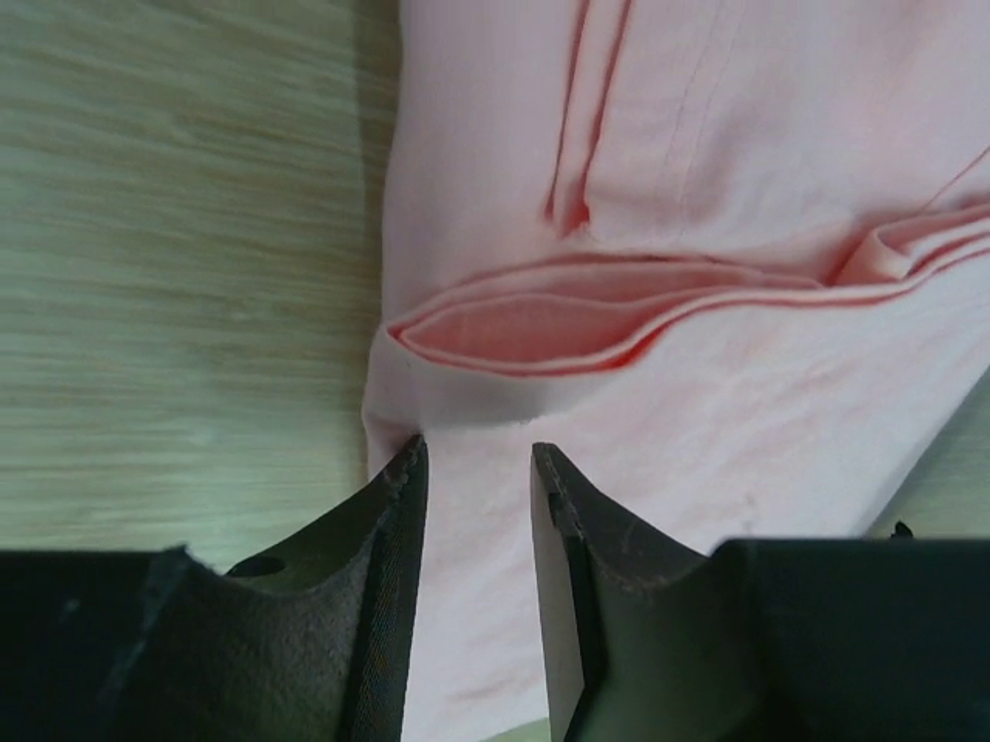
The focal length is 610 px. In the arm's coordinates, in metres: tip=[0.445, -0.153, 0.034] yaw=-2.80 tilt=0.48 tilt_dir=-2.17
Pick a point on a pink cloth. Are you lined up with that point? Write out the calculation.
Pink cloth: at (689, 224)
Where the gripper would land: (470, 429)
Gap right in the picture ≈ 0.053 m
Gap up in the picture ≈ 0.049 m
Picture right, in the arm's axes = (cos(yaw), sin(yaw)) = (cos(-2.80), sin(-2.80)) = (-0.942, -0.335)
Picture up, in the arm's axes = (-sin(yaw), cos(yaw)) = (0.335, -0.942)
Move = gap right × picture right + gap up × picture up = 0.053 × (-0.942, -0.335) + 0.049 × (0.335, -0.942) = (-0.034, -0.064) m
Target = tip + move = (0.445, -0.153) + (-0.034, -0.064) = (0.411, -0.217) m
Length of the move = √((-0.034)² + (-0.064)²) = 0.072 m
Lined up (within 0.02 m)? 0.072 ≥ 0.02, so no
